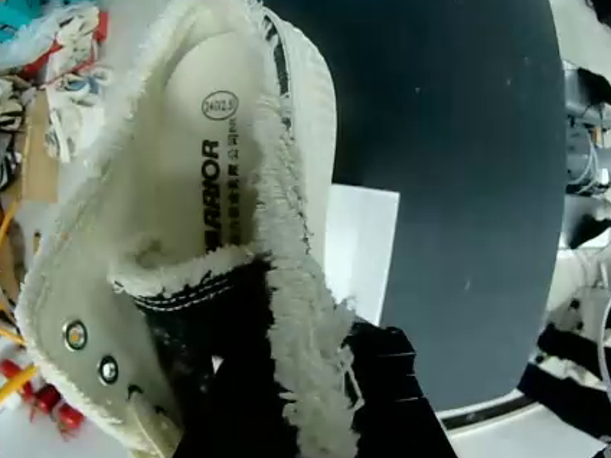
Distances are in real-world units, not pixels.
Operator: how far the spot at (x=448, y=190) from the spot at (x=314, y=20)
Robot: 0.297 m
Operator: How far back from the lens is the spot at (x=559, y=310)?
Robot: 1.255 m
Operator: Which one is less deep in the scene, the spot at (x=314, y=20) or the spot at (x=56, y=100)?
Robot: the spot at (x=314, y=20)
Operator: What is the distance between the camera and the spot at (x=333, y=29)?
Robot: 0.342 m
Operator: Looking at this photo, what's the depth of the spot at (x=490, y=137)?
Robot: 0.371 m
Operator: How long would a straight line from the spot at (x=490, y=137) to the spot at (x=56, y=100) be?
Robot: 1.606 m
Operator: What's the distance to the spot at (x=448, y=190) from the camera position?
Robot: 0.383 m
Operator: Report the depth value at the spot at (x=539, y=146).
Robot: 0.375 m
